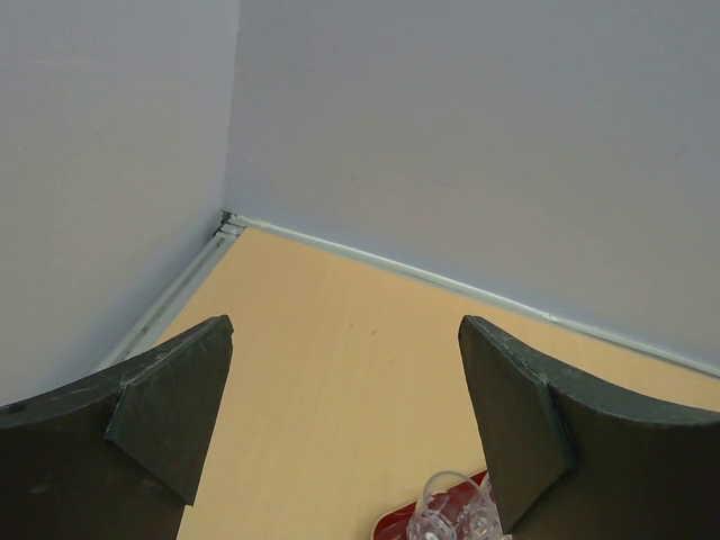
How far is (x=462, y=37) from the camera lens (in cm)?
56.7

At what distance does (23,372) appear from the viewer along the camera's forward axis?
397 mm

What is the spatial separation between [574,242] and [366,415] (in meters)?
0.444

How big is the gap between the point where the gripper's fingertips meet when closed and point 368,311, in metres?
0.514

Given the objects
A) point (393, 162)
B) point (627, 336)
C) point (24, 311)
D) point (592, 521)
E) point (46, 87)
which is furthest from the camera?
point (627, 336)

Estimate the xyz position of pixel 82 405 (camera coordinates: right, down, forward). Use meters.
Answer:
(-0.049, 0.022, 0.075)

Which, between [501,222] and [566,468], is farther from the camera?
[501,222]

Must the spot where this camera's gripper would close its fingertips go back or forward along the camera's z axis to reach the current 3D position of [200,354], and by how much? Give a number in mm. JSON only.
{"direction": "back", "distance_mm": 27}

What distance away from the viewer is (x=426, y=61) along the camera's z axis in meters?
0.590

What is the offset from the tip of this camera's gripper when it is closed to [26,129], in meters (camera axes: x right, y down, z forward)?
(-0.243, -0.124, 0.172)

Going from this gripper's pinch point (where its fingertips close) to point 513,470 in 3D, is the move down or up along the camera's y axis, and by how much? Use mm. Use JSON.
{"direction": "down", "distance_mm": 29}

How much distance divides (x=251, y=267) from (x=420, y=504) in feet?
1.341

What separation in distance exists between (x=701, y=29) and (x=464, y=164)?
1.031ft

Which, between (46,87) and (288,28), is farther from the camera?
(288,28)

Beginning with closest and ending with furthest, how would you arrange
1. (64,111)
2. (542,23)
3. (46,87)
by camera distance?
(46,87) → (64,111) → (542,23)

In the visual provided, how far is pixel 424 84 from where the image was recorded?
608 mm

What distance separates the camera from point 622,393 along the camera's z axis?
0.083 metres

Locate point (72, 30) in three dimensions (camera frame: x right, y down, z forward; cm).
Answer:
(-22.2, -18.8, 33.4)

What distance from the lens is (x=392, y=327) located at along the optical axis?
64.6cm

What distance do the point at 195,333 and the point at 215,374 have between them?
0.017 m

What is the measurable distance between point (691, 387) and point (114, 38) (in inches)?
36.55

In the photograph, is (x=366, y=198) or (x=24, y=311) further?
(x=366, y=198)

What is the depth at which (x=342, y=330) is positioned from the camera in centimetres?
61.7

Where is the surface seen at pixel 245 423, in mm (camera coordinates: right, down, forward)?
(-125, 157, 468)

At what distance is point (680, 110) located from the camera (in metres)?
0.572

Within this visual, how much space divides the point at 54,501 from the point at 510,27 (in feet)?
2.103

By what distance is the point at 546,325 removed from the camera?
0.757 meters
